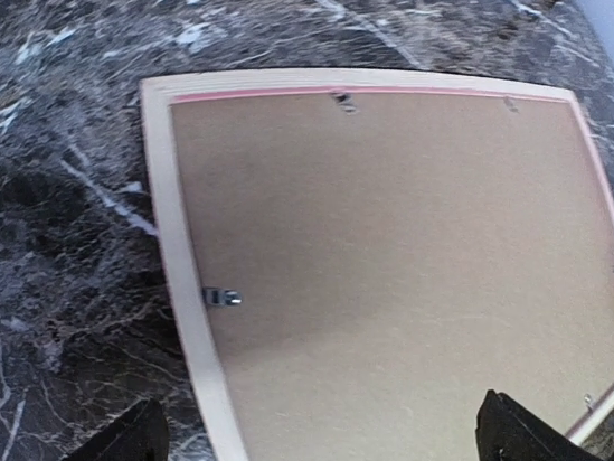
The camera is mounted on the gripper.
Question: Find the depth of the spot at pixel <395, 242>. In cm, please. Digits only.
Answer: 23.4

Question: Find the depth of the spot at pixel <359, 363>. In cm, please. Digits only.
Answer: 20.8

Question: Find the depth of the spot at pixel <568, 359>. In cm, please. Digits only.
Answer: 26.8

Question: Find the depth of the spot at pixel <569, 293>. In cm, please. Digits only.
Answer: 28.4

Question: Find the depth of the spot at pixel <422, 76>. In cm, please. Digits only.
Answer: 28.3

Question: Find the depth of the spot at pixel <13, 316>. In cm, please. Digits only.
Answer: 15.7

